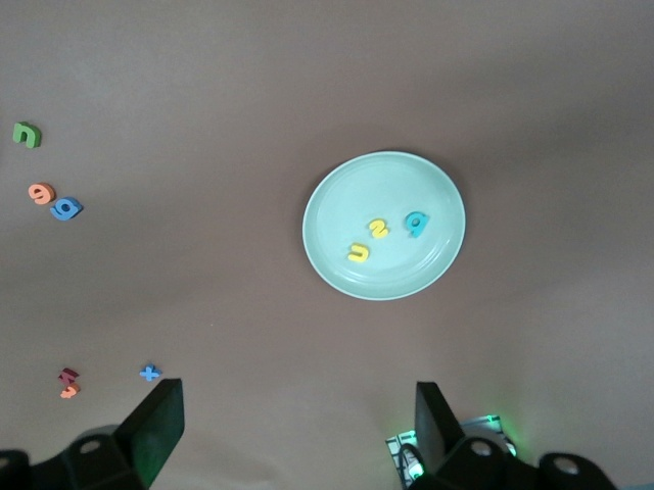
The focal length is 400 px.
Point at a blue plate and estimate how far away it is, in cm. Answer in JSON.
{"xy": [395, 188], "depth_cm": 47.9}
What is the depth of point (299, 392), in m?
0.64
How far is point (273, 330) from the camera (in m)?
0.58
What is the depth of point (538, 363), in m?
0.60
